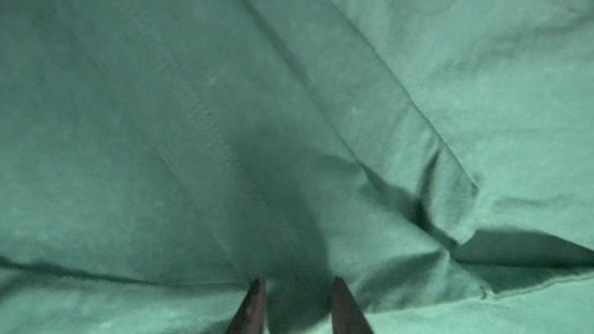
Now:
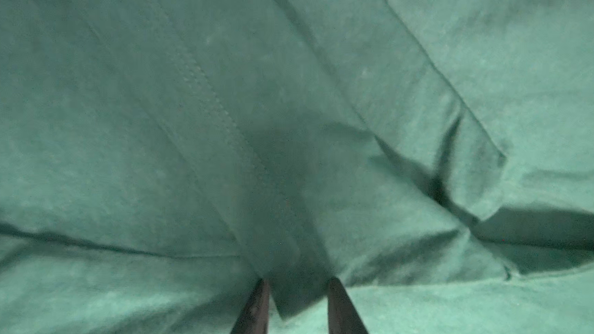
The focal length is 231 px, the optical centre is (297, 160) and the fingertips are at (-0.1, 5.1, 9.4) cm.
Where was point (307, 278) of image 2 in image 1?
[302, 304]
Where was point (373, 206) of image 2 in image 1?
[365, 233]
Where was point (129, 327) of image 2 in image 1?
out of view
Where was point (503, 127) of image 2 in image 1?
[475, 161]
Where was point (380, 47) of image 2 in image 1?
[368, 88]
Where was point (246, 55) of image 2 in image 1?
[247, 95]
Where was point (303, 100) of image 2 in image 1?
[299, 135]
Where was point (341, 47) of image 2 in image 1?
[333, 87]
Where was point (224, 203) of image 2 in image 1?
[222, 231]
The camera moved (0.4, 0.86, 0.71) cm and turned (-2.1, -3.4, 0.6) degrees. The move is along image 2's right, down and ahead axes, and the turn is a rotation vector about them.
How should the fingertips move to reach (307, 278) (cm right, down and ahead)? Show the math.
Match in image 1: (302, 304)
Lens distortion: small, but non-square pixels can throw off triangulation
Depth: about 9.6 cm
Right of the camera: about 0.4 cm
Down from the camera: about 4.6 cm
Offset = (right, down, depth) - fingertips = (0.4, 4.6, 9.6) - (-0.1, 5.1, 9.4) = (0.5, -0.5, 0.2) cm
Would the fingertips close on that exact spot? yes
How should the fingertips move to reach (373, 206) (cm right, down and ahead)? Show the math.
Match in image 1: (365, 233)
Lens distortion: small, but non-square pixels can throw off triangulation
Depth: about 9.4 cm
Right of the camera: about 3.1 cm
Down from the camera: about 1.7 cm
Offset = (right, down, depth) - fingertips = (3.1, 1.7, 9.4) - (-0.1, 5.1, 9.4) = (3.2, -3.4, 0.0) cm
Would the fingertips close on that exact spot? no
